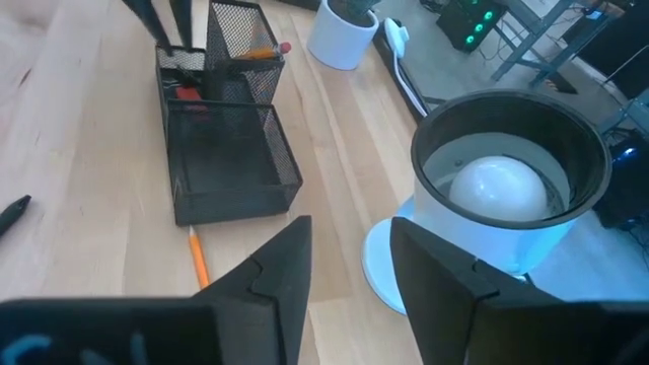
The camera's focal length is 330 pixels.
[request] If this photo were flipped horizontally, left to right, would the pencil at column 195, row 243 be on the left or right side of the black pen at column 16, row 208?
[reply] left
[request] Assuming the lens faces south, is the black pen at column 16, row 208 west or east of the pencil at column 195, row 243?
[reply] east
